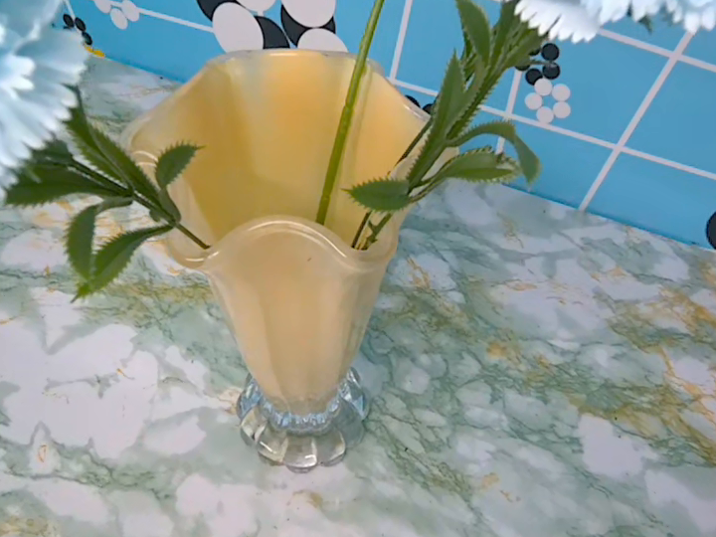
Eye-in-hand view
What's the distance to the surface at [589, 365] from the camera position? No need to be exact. 52 cm
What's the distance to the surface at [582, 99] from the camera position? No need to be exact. 56 cm
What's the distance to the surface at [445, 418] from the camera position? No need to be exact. 48 cm
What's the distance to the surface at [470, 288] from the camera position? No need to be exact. 56 cm
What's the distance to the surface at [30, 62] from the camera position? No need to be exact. 10 cm
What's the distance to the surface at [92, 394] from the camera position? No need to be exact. 47 cm
